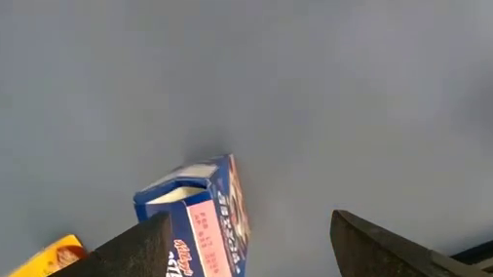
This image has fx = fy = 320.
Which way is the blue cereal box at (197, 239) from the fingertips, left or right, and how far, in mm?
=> left by 26 mm
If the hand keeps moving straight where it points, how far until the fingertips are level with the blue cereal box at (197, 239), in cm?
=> approximately 3.9 cm
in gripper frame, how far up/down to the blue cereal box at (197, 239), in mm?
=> down by 29 mm
